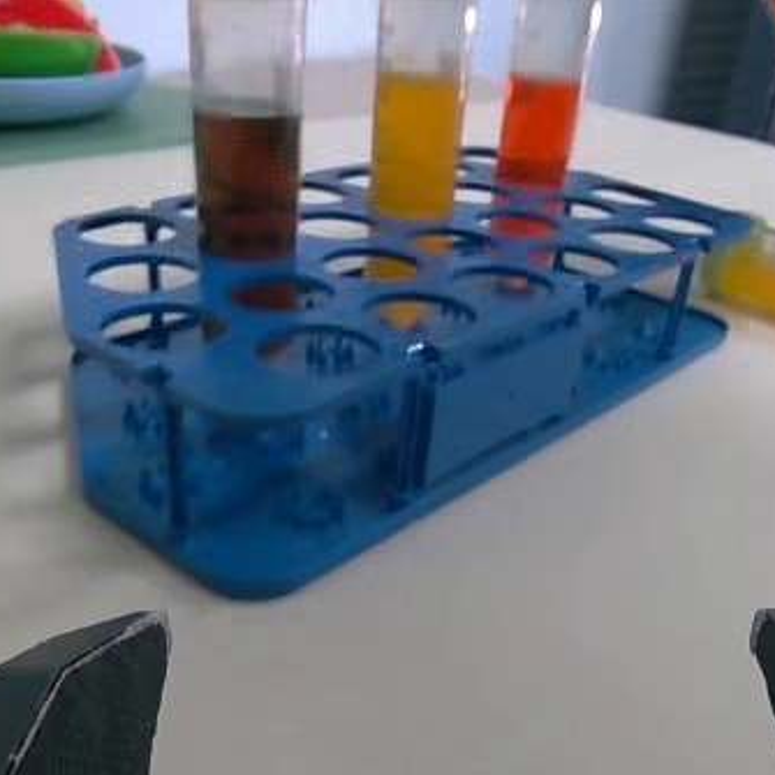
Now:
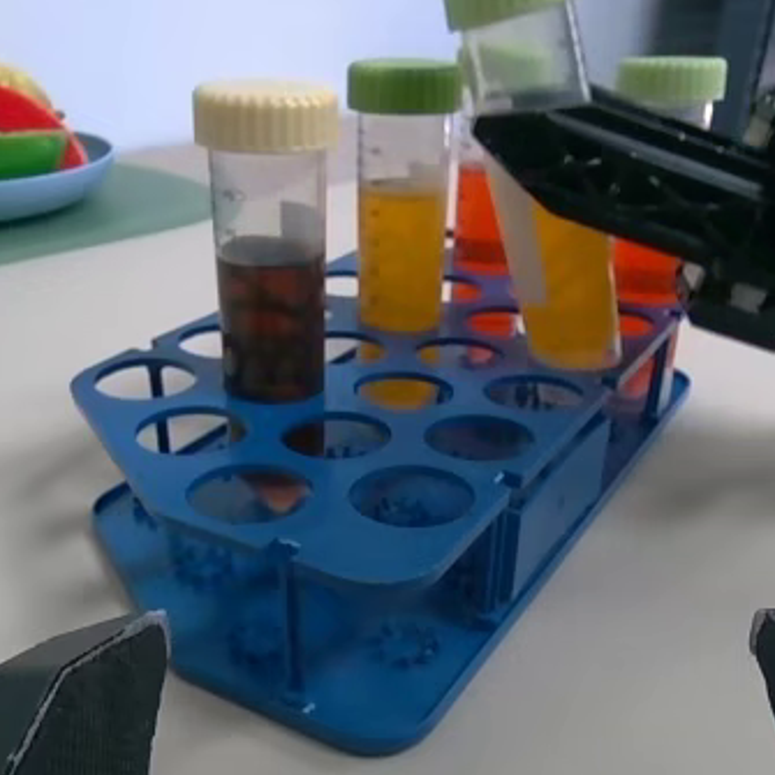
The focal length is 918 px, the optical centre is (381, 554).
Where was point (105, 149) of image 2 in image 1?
[138, 59]
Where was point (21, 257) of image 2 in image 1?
[49, 159]
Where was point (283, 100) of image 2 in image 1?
out of view
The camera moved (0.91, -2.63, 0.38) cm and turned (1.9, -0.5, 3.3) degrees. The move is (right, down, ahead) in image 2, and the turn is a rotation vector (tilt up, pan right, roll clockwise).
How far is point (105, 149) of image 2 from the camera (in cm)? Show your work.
Match in image 1: (138, 59)
Lens distortion: too large to triangulate
Depth ≈ 58.4 cm
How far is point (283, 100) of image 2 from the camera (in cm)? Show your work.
Match in image 1: out of view, so can't triangulate
Depth ≈ 20.8 cm
